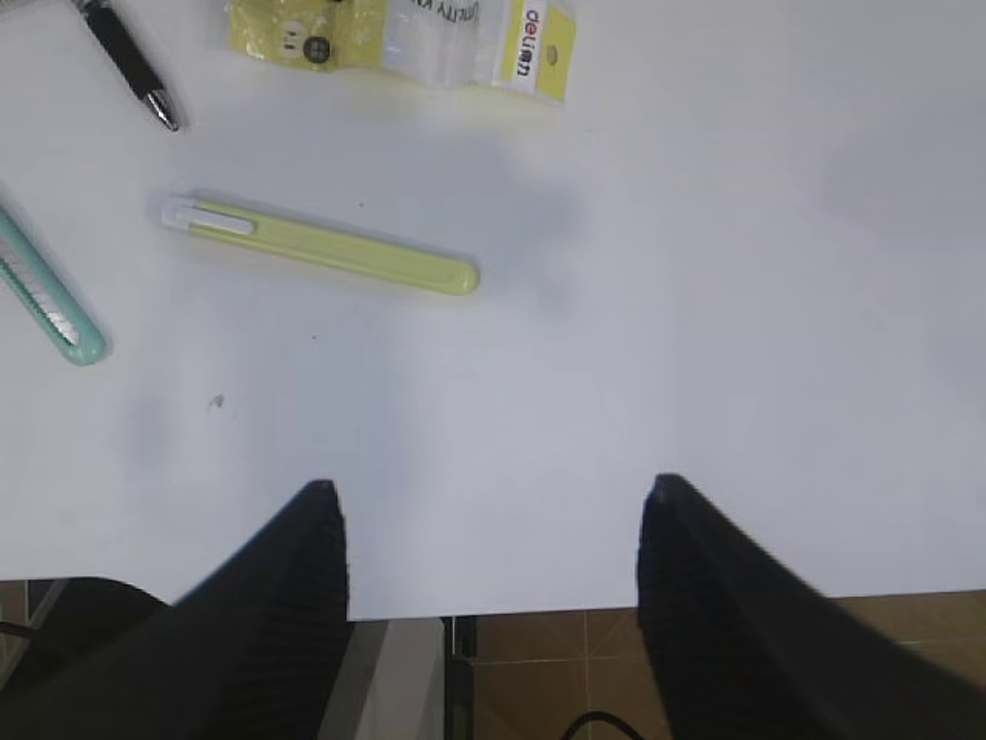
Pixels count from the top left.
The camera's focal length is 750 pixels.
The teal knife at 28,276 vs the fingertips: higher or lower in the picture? higher
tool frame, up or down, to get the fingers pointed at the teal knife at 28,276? down
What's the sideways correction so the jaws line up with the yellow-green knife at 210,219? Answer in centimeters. left 10.8 cm
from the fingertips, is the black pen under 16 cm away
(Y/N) N
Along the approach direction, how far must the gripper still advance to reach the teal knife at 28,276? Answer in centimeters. 19.9 cm
